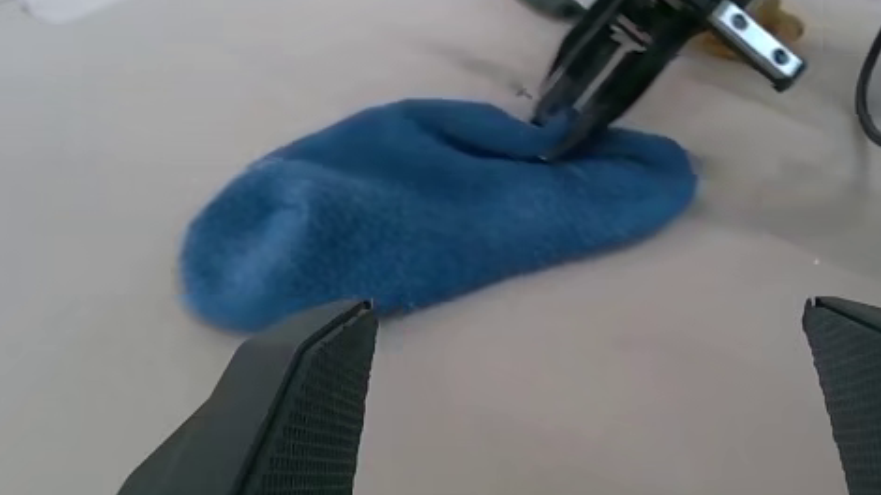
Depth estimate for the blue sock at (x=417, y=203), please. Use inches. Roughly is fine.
Approximately 9in.

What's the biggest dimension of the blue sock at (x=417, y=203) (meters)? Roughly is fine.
Approximately 0.16m.

